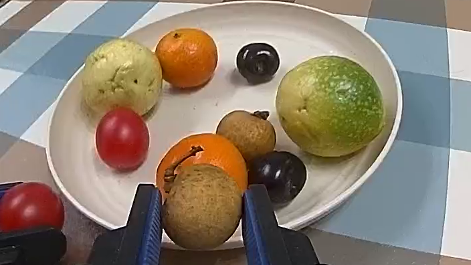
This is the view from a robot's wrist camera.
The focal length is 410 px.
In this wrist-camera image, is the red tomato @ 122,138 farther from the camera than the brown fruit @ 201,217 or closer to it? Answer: farther
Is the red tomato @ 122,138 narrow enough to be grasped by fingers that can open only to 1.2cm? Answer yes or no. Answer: no
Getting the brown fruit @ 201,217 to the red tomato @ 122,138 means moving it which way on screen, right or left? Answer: left
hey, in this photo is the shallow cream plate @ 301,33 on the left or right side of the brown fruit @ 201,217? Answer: right
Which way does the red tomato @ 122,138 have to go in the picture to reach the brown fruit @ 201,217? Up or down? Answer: down
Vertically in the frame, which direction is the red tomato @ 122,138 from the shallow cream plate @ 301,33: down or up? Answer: down
